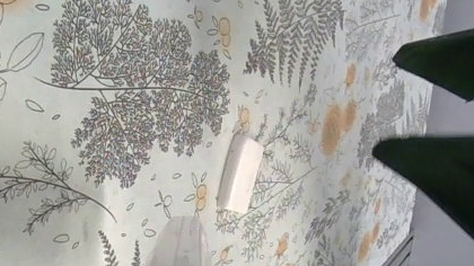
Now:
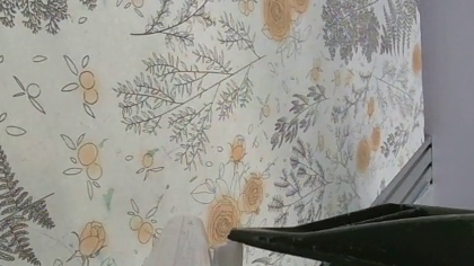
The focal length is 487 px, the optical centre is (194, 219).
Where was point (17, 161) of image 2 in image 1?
[145, 257]
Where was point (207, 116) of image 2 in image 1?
[269, 218]
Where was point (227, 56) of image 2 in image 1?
[292, 169]
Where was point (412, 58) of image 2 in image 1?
hidden
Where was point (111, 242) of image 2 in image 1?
out of view
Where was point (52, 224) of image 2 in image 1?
out of view
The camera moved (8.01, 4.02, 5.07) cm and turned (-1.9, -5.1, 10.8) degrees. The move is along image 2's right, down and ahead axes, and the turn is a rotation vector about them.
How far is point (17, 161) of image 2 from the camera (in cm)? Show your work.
Match in image 1: (145, 257)
Lens distortion: small
Corrected for the turn = (145, 257) rotated by (1.9, 5.1, -10.8) degrees = (195, 245)
Disparity in x = 195 - 17 = 178 px
Pixels from centre = 195 - 194 = 1 px
Depth = (focal length × move right - pixels from centre × move ahead) / disparity = (487 × 8.01 - 1 × 5.07) / 178 = (3900.87 - 5.07) / 178 = 3895.8 / 178 = 21.9 cm
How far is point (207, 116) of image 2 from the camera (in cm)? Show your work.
Match in image 1: (269, 218)
Lens distortion: small
Corrected for the turn = (269, 218) rotated by (1.9, 5.1, -10.8) degrees = (311, 183)
Disparity in x = 311 - 207 = 104 px
Pixels from centre = 311 - 194 = 117 px
Depth = (focal length × move right - pixels from centre × move ahead) / disparity = (487 × 8.01 - 117 × 5.07) / 104 = (3900.87 - 593.19) / 104 = 3307.68 / 104 = 31.8 cm
